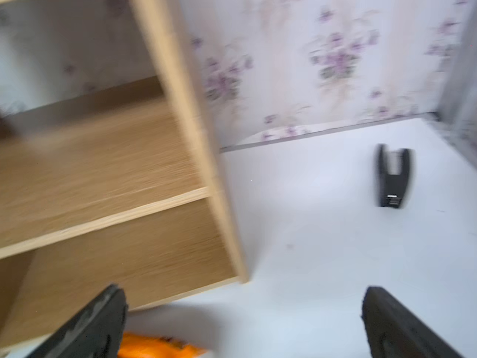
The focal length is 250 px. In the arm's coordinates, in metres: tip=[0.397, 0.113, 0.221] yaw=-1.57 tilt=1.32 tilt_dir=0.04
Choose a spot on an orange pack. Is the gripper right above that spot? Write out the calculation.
Orange pack: pixel (151, 356)
Going straight down, the gripper lands: below the image
Offset right in the image ≈ -0.104 m
Offset up in the image ≈ 0.020 m
Image right, in the arm's axes = (cos(yaw), sin(yaw)) = (cos(-1.57), sin(-1.57)) = (0.001, -1.000)
Image up, in the arm's axes = (-sin(yaw), cos(yaw)) = (1.000, 0.001)
Move = offset right × image right + offset up × image up = -0.104 × (0.001, -1.000) + 0.020 × (1.000, 0.001) = (0.020, 0.104) m
New position = tip + move = (0.397, 0.113) + (0.020, 0.104) = (0.417, 0.217) m
Distance to move = √(0.020² + 0.104²) = 0.106 m
Lined up (within 0.02 m)? 0.106 ≥ 0.02, so no
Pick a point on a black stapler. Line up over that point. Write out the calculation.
Black stapler: pixel (393, 179)
Going straight down, the gripper lands: below the image
Offset right in the image ≈ 0.194 m
Offset up in the image ≈ 0.218 m
Image right, in the arm's axes = (cos(yaw), sin(yaw)) = (cos(-1.57), sin(-1.57)) = (0.001, -1.000)
Image up, in the arm's axes = (-sin(yaw), cos(yaw)) = (1.000, 0.001)
Move = offset right × image right + offset up × image up = 0.194 × (0.001, -1.000) + 0.218 × (1.000, 0.001) = (0.218, -0.194) m
New position = tip + move = (0.397, 0.113) + (0.218, -0.194) = (0.615, -0.081) m
Distance to move = √(0.218² + (-0.194)²) = 0.292 m
Lined up before the move (within 0.02 m)? 0.292 ≥ 0.02, so no
